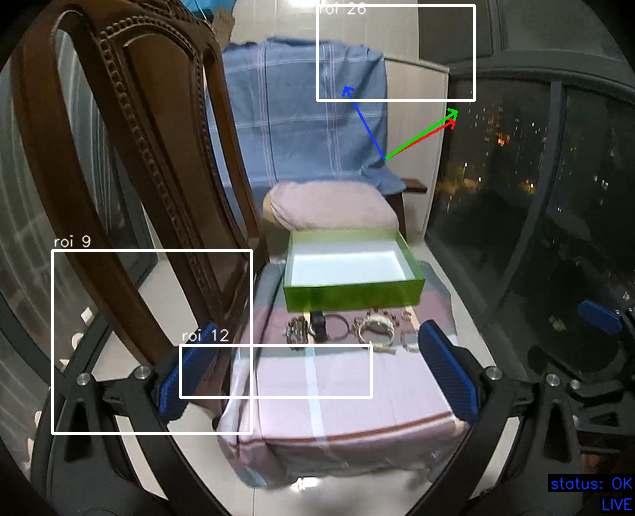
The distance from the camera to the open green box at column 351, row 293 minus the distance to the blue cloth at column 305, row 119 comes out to -618 mm.
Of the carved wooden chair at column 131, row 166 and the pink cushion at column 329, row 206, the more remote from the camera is the pink cushion.
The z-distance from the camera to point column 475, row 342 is 846 mm.
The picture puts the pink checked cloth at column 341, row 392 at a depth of 331 mm.
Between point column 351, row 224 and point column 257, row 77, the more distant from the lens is point column 257, row 77.
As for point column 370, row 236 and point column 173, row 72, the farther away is point column 370, row 236.
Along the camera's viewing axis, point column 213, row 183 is 350 mm out.
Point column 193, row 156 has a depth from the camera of 294 mm.
